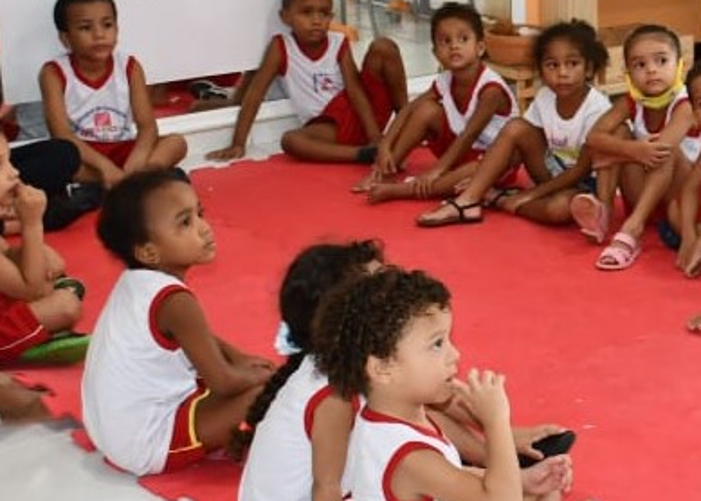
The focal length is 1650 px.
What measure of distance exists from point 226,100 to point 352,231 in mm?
1412

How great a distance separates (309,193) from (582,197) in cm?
120

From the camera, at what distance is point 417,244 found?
211 inches

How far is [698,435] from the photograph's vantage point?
384 centimetres

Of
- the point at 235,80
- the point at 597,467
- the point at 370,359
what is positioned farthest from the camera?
the point at 235,80

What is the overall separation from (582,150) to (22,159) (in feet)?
6.32

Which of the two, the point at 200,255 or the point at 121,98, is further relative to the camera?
the point at 121,98

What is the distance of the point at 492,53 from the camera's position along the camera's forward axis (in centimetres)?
672

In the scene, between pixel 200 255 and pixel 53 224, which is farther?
pixel 53 224

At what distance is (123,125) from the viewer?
620 centimetres

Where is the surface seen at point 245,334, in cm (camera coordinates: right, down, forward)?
(-29, 24, 462)

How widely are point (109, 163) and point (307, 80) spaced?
988mm

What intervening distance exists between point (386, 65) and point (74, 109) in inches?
49.1

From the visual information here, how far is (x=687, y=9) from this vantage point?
776 cm

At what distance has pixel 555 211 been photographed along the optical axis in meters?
5.41

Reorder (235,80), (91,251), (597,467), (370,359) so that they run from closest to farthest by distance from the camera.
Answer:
(370,359), (597,467), (91,251), (235,80)

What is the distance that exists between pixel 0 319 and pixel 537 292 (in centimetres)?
154

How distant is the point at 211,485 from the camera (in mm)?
3774

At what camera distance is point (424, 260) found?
5190 millimetres

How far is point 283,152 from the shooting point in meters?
6.65

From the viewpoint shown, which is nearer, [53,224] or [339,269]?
[339,269]

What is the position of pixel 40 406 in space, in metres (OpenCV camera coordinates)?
(-0.79, 0.40, 4.21)

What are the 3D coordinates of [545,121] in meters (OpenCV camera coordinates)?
(0.65, -0.43, 5.54)
